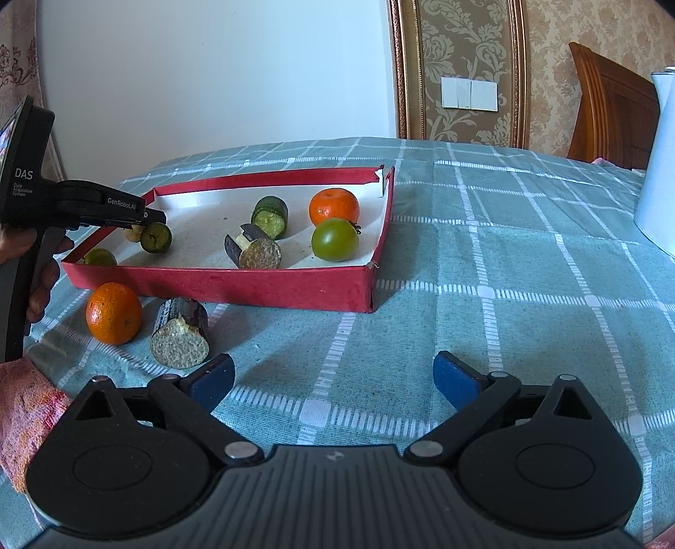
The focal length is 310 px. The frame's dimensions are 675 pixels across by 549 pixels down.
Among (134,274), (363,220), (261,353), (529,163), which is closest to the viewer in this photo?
(261,353)

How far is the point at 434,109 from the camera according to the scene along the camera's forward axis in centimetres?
72.5

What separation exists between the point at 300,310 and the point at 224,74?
2.828ft

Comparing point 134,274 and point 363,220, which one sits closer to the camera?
point 134,274

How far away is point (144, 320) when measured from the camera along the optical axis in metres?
0.20

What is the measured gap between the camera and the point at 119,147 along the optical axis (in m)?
0.82

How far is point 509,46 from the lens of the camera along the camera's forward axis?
596 mm

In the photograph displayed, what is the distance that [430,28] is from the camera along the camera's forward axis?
59.1cm

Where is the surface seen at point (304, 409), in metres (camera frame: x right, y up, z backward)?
(-0.014, -0.060, -0.140)

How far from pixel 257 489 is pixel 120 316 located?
180 mm

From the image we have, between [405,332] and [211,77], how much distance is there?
36.34 inches

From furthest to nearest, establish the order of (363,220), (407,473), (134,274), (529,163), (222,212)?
(529,163), (222,212), (363,220), (134,274), (407,473)

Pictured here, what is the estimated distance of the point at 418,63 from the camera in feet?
2.12

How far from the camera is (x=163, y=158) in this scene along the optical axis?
86.4 centimetres

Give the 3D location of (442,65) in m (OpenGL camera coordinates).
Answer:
(0.281, 0.567, -0.651)

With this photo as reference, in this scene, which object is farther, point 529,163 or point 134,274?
point 529,163

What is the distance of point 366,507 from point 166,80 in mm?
1070

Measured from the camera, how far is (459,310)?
186 millimetres

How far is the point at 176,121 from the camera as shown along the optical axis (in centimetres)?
79.8

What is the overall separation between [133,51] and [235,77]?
0.39 metres

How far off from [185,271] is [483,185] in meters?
0.35

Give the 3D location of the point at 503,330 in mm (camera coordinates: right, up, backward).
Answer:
(100, -29, -167)

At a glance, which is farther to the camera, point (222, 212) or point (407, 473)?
point (222, 212)
